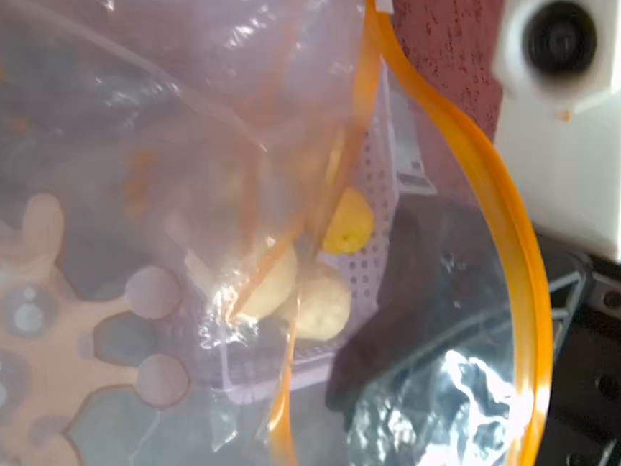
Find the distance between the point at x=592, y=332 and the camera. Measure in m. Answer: ~0.147 metres.
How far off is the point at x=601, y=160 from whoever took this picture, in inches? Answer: ~5.7 inches.
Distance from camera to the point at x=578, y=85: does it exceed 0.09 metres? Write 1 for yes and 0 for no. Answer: 1
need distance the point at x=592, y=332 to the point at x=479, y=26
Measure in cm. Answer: ~69.5 centimetres.
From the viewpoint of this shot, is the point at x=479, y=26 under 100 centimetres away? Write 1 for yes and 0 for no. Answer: 1
